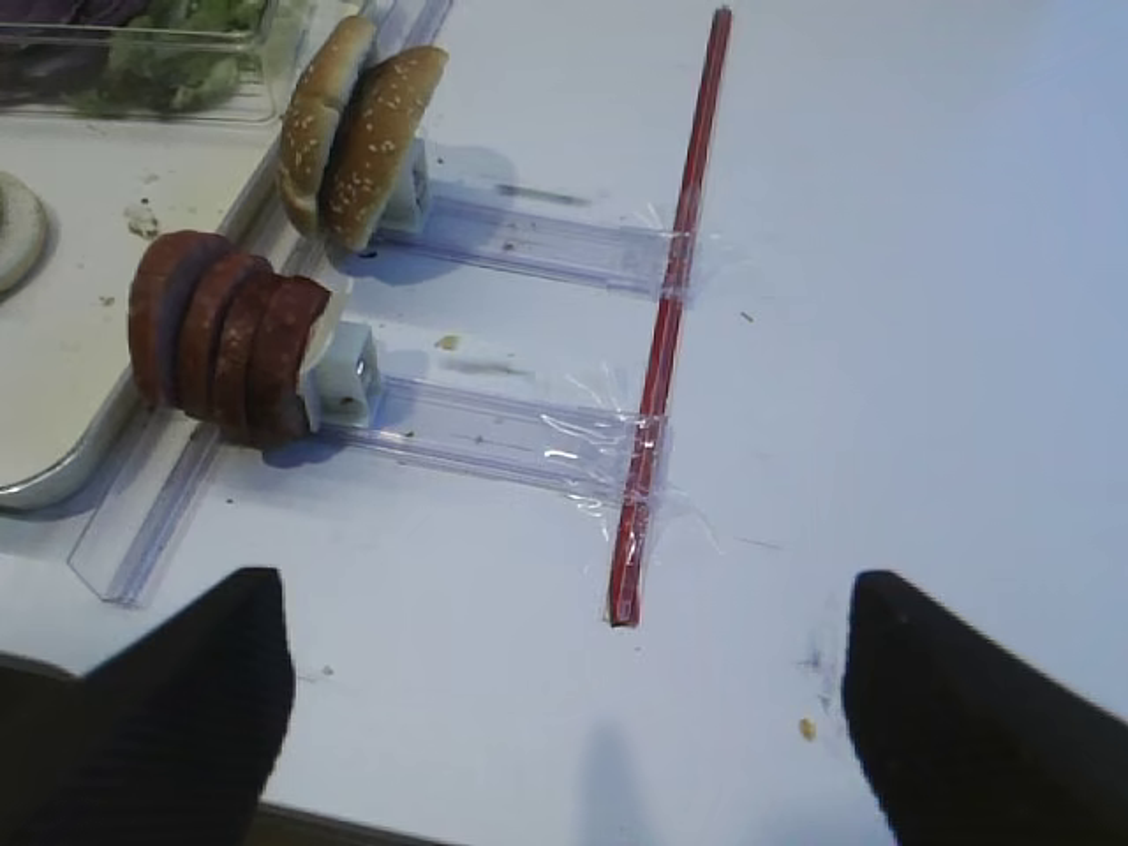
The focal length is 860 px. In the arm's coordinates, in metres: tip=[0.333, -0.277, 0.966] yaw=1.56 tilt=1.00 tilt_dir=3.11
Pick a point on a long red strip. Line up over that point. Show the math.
Long red strip: at (624, 608)
Where the gripper would land: (549, 841)
Error right in the image ~ 0.025 m
Error up in the image ~ 0.072 m
Image right, in the arm's axes = (cos(yaw), sin(yaw)) = (cos(1.56), sin(1.56)) = (0.011, 1.000)
Image up, in the arm's axes = (-sin(yaw), cos(yaw)) = (-1.000, 0.011)
Move = error right * image right + error up * image up = 0.025 * (0.011, 1.000) + 0.072 * (-1.000, 0.011) = (-0.072, 0.026) m
Target = tip + move = (0.333, -0.277) + (-0.072, 0.026) = (0.261, -0.251) m
Length of the move = sqrt((-0.072)**2 + 0.026**2) = 0.077 m
Already lined up (within 0.02 m)? 0.077 >= 0.02, so no
